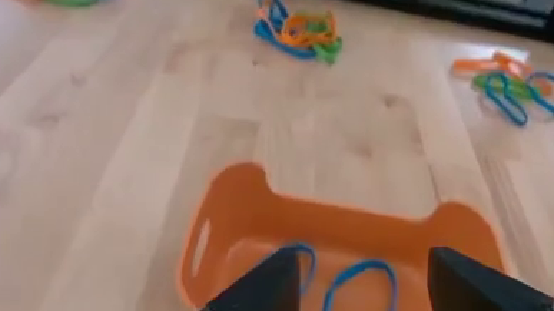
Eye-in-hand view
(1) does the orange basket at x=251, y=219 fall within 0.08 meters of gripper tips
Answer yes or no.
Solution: No
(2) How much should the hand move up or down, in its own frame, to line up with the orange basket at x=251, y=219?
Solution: Down 0.051 meters
